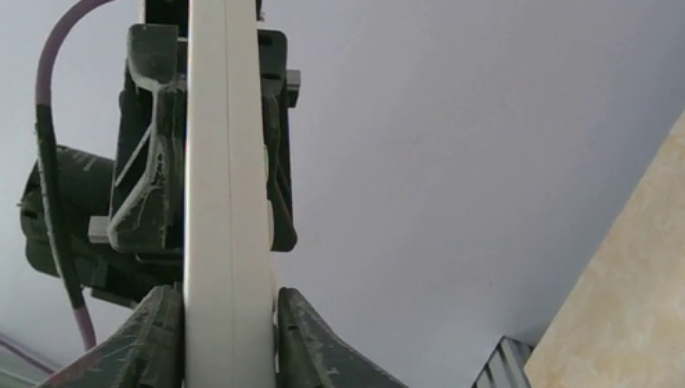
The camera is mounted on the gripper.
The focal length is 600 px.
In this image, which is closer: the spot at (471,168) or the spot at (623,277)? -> spot at (623,277)
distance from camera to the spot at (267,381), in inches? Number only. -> 5
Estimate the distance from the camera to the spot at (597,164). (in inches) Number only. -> 25
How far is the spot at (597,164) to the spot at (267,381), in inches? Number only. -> 23
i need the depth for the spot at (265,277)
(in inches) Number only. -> 5
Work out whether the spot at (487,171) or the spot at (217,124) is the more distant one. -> spot at (487,171)
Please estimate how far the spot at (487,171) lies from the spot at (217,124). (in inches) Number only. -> 21
